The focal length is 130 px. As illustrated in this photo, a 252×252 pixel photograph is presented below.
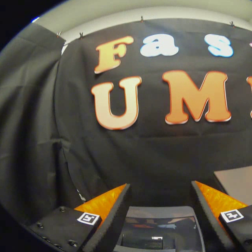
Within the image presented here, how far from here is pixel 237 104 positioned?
0.523 meters

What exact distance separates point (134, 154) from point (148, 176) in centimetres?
17.8

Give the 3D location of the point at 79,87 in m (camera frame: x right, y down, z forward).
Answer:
(-0.347, -0.307, 0.850)

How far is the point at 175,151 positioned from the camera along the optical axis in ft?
2.127

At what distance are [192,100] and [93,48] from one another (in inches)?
35.24

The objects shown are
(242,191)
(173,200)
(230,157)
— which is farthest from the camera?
(173,200)

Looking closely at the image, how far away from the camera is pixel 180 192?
644 mm

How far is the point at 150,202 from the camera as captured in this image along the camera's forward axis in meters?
0.715

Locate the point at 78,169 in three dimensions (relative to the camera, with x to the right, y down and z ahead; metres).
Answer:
(-0.355, 0.333, 0.836)

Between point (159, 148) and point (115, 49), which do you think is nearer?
point (159, 148)

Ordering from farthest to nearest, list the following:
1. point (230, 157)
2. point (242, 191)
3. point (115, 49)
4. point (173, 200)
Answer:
1. point (115, 49)
2. point (173, 200)
3. point (230, 157)
4. point (242, 191)

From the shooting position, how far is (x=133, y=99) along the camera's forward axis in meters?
0.716

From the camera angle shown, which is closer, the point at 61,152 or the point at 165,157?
the point at 165,157

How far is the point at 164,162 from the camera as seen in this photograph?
673 mm

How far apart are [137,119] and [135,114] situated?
0.037 meters

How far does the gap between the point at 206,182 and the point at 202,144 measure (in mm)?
280

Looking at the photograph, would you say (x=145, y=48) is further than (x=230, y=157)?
Yes

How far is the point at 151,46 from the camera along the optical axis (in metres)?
0.717

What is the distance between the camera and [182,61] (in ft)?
2.091

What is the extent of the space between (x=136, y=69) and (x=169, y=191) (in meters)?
0.887

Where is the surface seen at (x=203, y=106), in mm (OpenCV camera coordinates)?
(396, -125, 586)

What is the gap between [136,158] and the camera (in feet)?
2.386

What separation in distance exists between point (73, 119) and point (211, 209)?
36.05 inches
